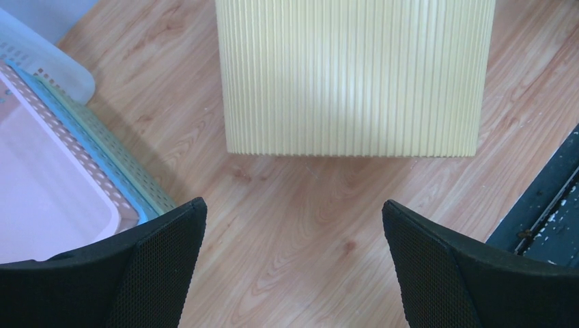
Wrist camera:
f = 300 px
[request] What distance is there between the point at 50,145 and the point at 513,311, in cm? A rough figure will do.
[reply] 48 centimetres
[request] closer to camera: the point at 539,210 or the point at 419,238?
[reply] The point at 419,238
[request] Would the point at 513,311 be farther from the viewpoint than the point at 50,145? (yes/no)
[reply] No
[request] I want to know how far the point at 122,76 is from the camera. (in cm) A rough figure will do.
[reply] 47 centimetres
[request] How far does the point at 561,124 sit from the point at 419,238, in cm? A rough figure will do.
[reply] 39 centimetres
[request] How much distance separates the camera from the point at 63,174, in cm? A rough figure will do.
[reply] 36 centimetres
[request] Along the viewing direction, how far away is the point at 561,124, in cm? A rough figure will do.
[reply] 36 centimetres
[request] Next, the distance between the point at 122,76 and the point at 539,210. (in cm) A rough figure will do.
[reply] 61 centimetres
